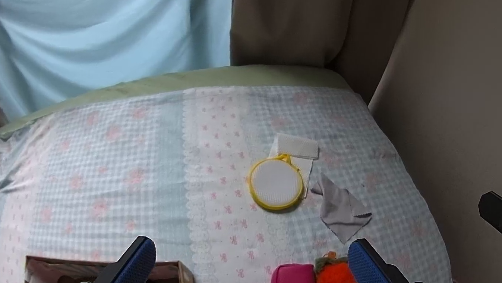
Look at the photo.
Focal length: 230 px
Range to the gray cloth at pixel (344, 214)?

43.2 cm

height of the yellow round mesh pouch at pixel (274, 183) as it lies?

1.9 cm

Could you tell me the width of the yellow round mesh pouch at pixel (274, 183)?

10.8 cm

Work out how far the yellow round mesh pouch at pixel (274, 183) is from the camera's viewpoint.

44.7 cm

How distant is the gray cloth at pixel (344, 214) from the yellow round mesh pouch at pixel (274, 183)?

15.6 cm

